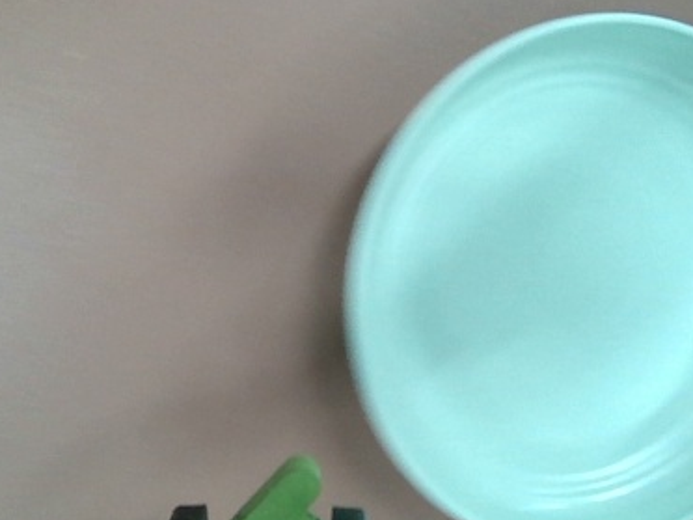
Operator: What's the depth of pixel (207, 36) in this frame?
Robot: 10.0 in.
Operator: How far do you reckon pixel (220, 319) is from pixel (591, 150)?
Robot: 6.1 in.
Operator: Depth of pixel (513, 122) from the viewer?
Robot: 10.7 in.
Operator: Quick check: how far is pixel (690, 345) from pixel (196, 407)?
Robot: 7.9 in.
Operator: Does pixel (692, 444) lie beyond 8 in of the camera?
Robot: Yes.
Operator: Estimate the distance between the camera and pixel (591, 150).
Robot: 11.1 in.
Operator: Need depth of pixel (220, 319) from the camera.
Robot: 10.4 in.
Operator: the depth at pixel (690, 345)?
Robot: 11.8 in.
